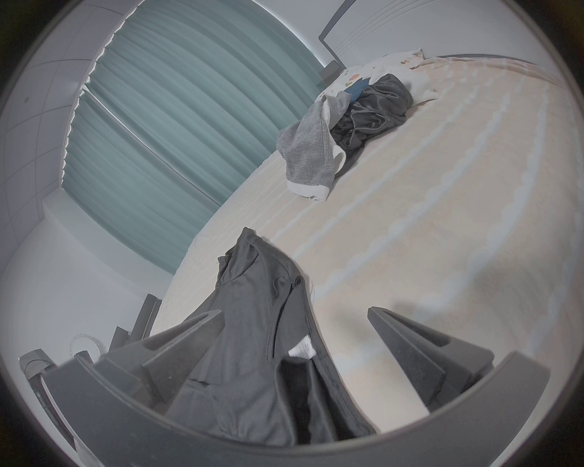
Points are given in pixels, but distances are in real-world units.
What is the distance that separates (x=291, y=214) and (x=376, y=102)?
11.07 inches

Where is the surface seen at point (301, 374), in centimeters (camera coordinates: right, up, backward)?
(0.9, -12.9, -11.4)

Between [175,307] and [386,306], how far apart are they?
79.4 cm

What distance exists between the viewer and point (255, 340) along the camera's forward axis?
18.3 centimetres

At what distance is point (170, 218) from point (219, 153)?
0.988 meters

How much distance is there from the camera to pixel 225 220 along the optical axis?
0.774 metres

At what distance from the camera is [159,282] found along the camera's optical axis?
1859 millimetres

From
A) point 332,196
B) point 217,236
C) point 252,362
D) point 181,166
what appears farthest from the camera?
point 181,166

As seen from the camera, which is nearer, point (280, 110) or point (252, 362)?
point (252, 362)

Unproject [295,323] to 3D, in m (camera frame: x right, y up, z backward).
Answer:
(0.004, -0.102, -0.163)

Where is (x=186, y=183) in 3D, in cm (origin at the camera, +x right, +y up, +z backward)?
(-109.8, 53.0, -141.4)

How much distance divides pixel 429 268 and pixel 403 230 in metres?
0.048

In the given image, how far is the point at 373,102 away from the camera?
8.90 inches

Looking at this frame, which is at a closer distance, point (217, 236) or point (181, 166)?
point (217, 236)

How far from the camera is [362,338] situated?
11.1 centimetres

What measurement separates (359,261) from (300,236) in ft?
0.377

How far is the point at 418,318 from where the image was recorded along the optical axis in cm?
9.0

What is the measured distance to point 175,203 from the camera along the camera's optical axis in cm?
149.9

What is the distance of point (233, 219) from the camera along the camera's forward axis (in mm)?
655

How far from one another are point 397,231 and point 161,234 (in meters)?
2.351

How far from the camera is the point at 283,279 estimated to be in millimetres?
212

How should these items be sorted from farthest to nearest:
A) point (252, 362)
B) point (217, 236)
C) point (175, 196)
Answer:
point (175, 196)
point (217, 236)
point (252, 362)

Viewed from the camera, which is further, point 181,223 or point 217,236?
point 181,223
